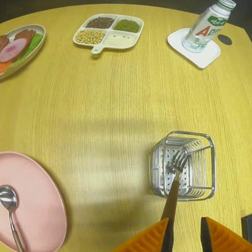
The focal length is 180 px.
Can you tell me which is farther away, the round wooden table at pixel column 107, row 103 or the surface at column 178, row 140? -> The round wooden table at pixel column 107, row 103.
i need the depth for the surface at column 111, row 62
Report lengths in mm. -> 410 millimeters.
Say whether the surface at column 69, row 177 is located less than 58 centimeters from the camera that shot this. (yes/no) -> Yes.
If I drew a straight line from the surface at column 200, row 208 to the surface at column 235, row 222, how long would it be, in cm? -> 9.9 centimeters.
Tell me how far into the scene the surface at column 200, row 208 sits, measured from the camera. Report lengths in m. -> 0.296 meters.
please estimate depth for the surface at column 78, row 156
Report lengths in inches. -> 12.5 inches.
